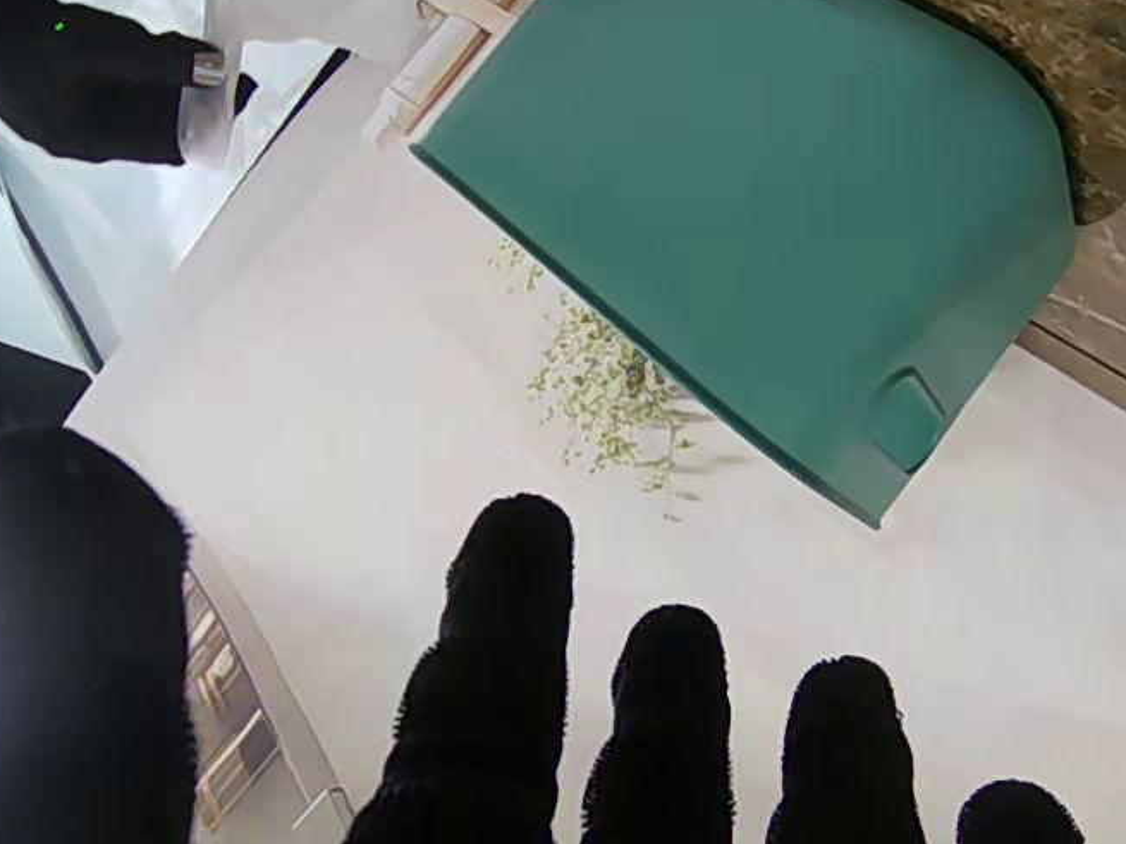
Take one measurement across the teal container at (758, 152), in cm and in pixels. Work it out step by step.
Actual size ≈ 14.0 cm
Edge pixels: (639, 344), (910, 6)
Size in the image = √((910 - 639)² + (344 - 6)²) = 433 px
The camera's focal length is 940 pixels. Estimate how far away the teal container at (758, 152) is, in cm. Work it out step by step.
Distance from the camera = focal length × actual size / size in the image = 940 × 14.0 / 433 = 30.4 cm
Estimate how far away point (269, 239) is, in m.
1.19
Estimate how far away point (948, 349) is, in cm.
33.8
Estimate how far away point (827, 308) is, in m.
0.30
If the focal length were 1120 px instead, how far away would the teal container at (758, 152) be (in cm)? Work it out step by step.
Distance from the camera = focal length × actual size / size in the image = 1120 × 14.0 / 433 = 36.2 cm
